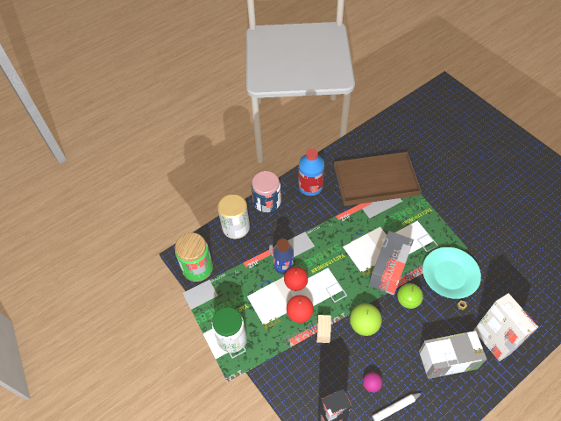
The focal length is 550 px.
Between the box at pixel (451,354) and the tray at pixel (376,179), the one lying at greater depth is the tray.
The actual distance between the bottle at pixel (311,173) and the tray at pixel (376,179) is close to 22 cm.
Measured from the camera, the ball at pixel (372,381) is 120 cm away.
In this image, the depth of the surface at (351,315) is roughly 128 cm.
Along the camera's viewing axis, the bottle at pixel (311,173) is 143 cm out.
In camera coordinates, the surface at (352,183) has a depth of 153 cm.
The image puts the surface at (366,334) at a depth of 126 cm.
